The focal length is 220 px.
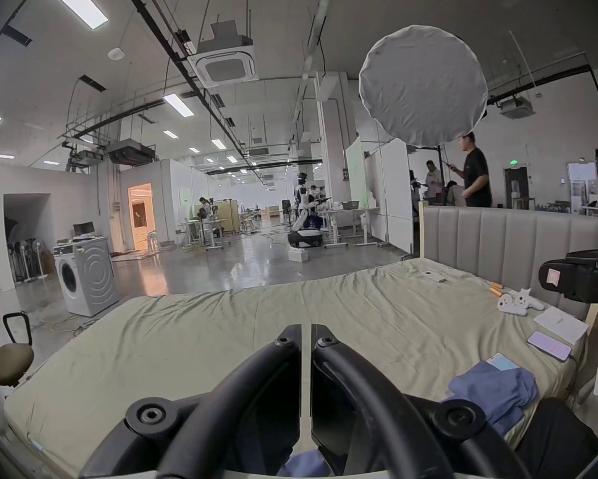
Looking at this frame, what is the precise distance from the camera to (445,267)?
1068 millimetres

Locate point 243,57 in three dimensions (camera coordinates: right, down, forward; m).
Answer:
(-0.873, -2.723, 2.449)

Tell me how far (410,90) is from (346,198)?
5.074m

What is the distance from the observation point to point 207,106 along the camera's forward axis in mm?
4393

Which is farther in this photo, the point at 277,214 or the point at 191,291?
the point at 277,214

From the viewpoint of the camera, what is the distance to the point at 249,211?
24.840 ft

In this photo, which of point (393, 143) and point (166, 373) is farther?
point (393, 143)

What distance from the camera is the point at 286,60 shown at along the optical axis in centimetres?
480.3

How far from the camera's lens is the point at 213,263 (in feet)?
13.402

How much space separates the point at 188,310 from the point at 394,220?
10.817 ft

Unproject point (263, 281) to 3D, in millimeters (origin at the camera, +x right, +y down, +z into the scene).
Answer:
(-463, 556, 2793)

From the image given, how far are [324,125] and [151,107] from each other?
4.795 meters

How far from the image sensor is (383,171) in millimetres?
3525

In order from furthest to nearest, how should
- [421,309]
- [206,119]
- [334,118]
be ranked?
1. [206,119]
2. [334,118]
3. [421,309]

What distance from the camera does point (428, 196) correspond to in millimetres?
4120

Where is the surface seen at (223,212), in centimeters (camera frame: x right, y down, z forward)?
(-263.2, -91.3, 722.5)

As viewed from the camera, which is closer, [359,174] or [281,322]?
[281,322]

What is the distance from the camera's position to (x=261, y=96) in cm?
655.3

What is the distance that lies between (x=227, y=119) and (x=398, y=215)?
751.2 cm

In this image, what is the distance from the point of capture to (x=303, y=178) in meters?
4.486

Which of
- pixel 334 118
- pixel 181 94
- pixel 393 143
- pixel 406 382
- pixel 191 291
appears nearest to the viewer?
pixel 406 382

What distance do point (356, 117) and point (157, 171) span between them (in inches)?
269.29

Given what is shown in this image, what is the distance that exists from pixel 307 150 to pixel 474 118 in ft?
23.695
